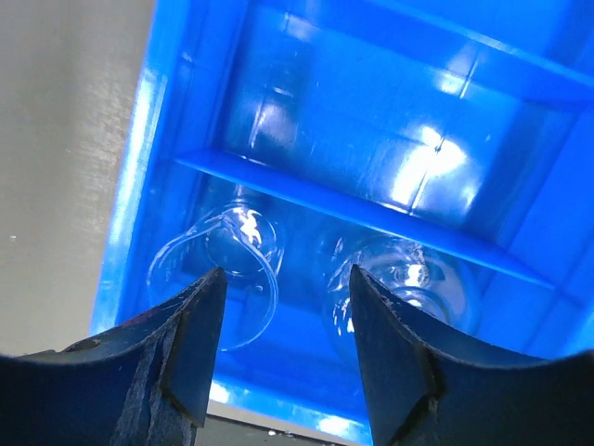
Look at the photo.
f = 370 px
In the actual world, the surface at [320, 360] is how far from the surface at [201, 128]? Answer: About 14 cm.
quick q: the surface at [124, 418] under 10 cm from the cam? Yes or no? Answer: yes
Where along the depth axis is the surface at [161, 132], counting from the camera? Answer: 13 cm.
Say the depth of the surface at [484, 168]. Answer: It's roughly 21 cm from the lens.
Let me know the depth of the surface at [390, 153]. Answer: Depth: 21 cm.
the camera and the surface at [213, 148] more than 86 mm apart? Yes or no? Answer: yes
